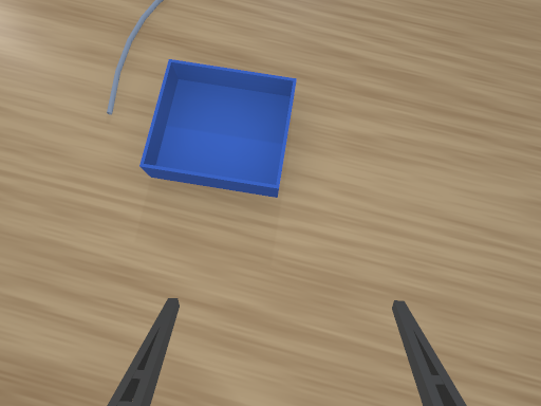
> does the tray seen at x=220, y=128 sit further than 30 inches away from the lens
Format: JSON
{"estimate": false}
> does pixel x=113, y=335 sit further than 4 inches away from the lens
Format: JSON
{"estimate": true}
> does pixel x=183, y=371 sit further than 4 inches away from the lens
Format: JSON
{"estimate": true}
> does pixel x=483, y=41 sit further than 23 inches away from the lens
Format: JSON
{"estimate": false}
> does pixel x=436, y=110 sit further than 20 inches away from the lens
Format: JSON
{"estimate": false}
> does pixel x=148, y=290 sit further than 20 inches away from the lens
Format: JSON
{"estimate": false}
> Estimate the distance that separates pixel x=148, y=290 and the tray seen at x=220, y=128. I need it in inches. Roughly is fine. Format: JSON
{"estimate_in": 6}
